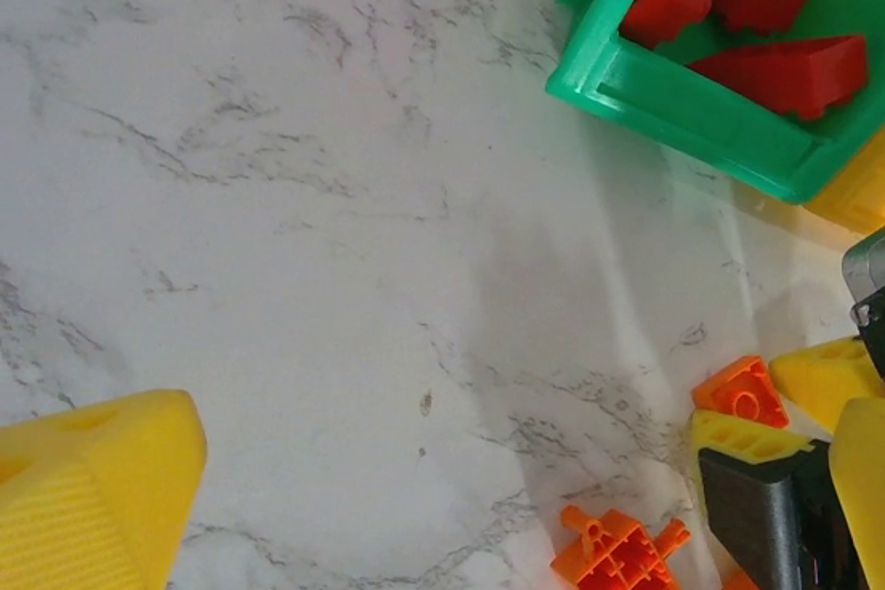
Q: What direction, left or right, puts the gripper in line with the red lego located at (804,77)? Tell me briefly.
A: Confirmed: right.
